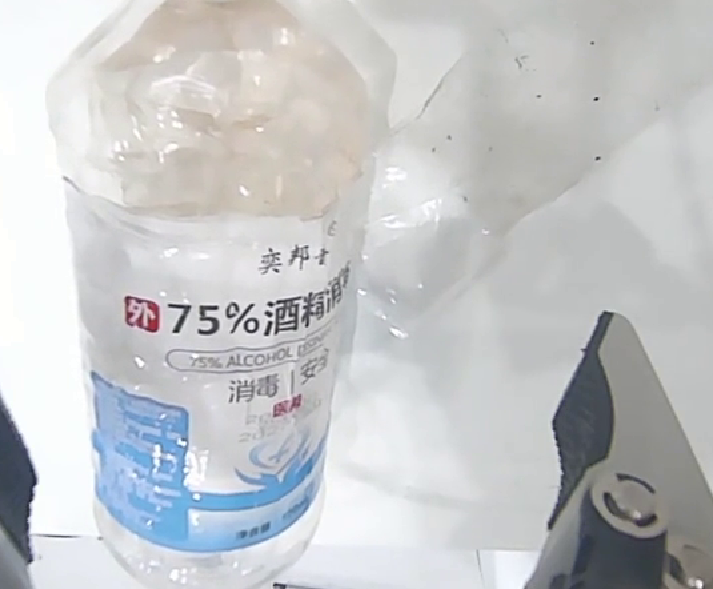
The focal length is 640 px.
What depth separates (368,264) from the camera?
18.1 cm

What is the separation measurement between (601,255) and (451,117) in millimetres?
55

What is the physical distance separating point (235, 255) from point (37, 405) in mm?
156

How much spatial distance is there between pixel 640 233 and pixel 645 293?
0.061 feet

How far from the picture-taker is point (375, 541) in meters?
0.246

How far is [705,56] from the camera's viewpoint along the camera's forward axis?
148mm

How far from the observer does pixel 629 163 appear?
16.1 cm

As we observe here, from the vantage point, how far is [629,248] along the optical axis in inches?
6.82

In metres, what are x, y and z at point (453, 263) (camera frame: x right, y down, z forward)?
(0.026, -0.009, 0.179)

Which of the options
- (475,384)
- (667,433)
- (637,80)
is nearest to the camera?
(667,433)

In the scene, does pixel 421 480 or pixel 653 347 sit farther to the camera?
pixel 421 480

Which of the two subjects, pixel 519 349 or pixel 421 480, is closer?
pixel 519 349

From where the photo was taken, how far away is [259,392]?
0.121 m

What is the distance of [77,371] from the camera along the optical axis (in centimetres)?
21.2

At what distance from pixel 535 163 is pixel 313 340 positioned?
0.252ft

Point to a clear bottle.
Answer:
[215, 220]

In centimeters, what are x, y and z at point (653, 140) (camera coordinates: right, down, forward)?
(7.0, -3.7, 15.8)

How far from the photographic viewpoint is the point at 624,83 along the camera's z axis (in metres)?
0.151
